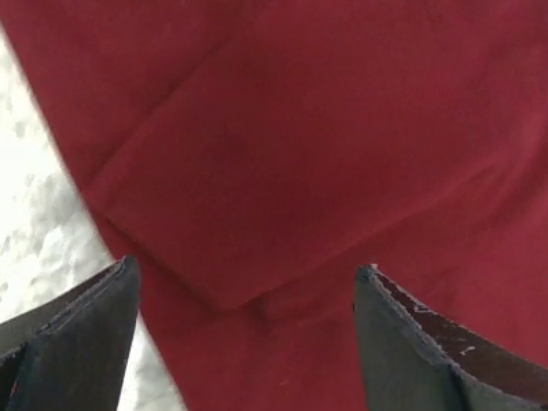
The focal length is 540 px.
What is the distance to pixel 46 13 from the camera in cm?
20.4

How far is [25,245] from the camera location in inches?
8.46

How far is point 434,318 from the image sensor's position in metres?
0.103

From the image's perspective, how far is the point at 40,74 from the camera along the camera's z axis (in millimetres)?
207

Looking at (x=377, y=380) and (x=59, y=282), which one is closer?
(x=377, y=380)

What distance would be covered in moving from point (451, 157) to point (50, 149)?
7.37 inches

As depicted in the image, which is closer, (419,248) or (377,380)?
(377,380)

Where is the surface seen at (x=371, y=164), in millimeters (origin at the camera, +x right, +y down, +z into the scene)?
(46, -19, 254)

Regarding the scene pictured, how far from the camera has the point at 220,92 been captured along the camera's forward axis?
225mm

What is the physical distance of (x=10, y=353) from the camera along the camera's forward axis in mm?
81

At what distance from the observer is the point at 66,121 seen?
21.1 centimetres

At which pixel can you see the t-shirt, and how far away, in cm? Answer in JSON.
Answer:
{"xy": [337, 113], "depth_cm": 24.6}

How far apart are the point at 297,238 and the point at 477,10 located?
146 millimetres

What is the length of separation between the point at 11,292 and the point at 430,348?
0.184 metres

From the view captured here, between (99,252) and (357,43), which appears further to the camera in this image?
(357,43)

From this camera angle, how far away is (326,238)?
24.9cm

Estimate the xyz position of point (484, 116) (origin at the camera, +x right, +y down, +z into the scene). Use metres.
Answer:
(0.107, -0.046, 0.275)

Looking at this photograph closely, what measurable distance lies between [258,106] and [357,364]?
0.440 feet
